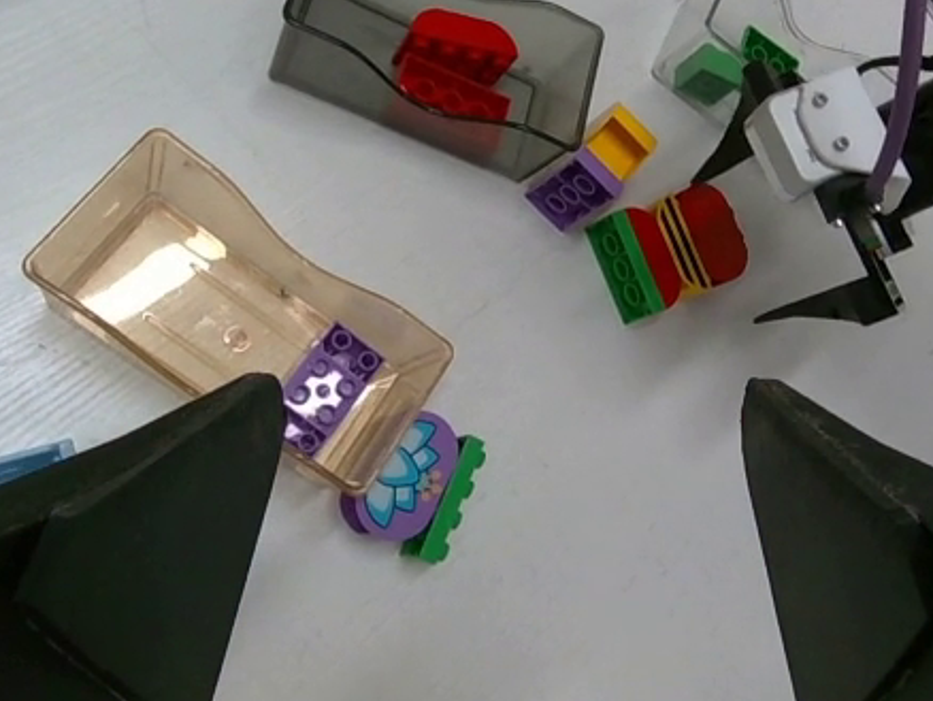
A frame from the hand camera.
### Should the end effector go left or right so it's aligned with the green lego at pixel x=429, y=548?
Left.

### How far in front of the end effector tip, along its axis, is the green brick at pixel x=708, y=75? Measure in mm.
Looks like 378 millimeters.

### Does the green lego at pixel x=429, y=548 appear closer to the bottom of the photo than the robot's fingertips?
Yes.

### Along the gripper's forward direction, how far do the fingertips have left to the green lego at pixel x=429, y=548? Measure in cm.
Around 7.8 centimeters forward.

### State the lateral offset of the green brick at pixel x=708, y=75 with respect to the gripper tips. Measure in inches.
Maybe 4.5 inches to the right.

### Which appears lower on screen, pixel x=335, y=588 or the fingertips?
Pixel x=335, y=588 is lower in the photo.

